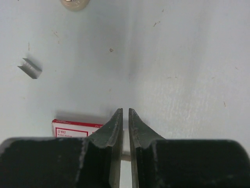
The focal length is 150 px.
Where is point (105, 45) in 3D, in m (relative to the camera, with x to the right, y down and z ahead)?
(-0.025, -0.057, 0.177)

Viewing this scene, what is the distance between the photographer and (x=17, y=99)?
0.654 feet

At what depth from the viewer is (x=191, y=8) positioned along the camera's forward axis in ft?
0.530

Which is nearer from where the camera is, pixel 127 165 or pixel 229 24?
pixel 229 24

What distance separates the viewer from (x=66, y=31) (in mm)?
180

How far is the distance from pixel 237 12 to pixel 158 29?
81 mm

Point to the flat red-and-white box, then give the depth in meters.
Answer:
(73,127), 0.186 meters

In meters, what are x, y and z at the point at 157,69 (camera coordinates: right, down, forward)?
(0.035, -0.030, 0.175)

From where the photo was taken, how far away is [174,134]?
18.4 centimetres

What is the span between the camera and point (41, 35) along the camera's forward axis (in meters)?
0.184

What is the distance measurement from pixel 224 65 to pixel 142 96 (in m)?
0.095

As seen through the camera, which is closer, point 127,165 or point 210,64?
point 210,64

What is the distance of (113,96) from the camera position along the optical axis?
18.5cm

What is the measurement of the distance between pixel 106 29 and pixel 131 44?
0.112ft

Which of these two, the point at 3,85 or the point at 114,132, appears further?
the point at 3,85

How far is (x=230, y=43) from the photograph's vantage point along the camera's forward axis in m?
0.162

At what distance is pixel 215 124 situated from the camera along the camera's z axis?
17.7 centimetres

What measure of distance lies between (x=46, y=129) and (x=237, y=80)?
0.783ft
